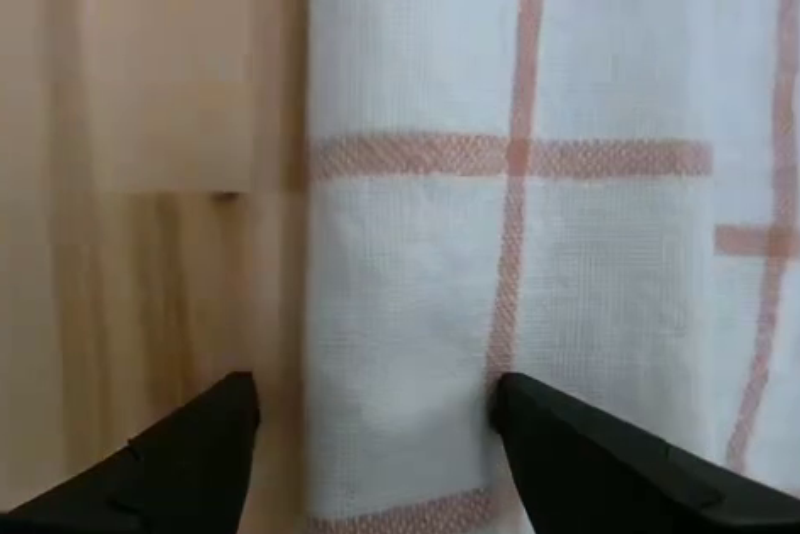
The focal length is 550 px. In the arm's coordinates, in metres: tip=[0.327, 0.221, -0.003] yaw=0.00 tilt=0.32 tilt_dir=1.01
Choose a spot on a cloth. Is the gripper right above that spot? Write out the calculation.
Cloth: at (595, 160)
Where the gripper would land: (385, 401)
Offset right in the picture ≈ 0.044 m
Offset up in the picture ≈ 0.049 m
Picture right, in the arm's axes = (cos(yaw), sin(yaw)) = (cos(0.00), sin(0.00)) = (1.000, 0.000)
Picture up, in the arm's axes = (-sin(yaw), cos(yaw)) = (0.000, 1.000)
Move = offset right × picture right + offset up × picture up = 0.044 × (1.000, 0.000) + 0.049 × (0.000, 1.000) = (0.044, 0.049) m
Target = tip + move = (0.327, 0.221) + (0.044, 0.049) = (0.371, 0.270) m
Distance to move = √(0.044² + 0.049²) = 0.066 m
Lined up (within 0.02 m)? 0.066 ≥ 0.02, so no
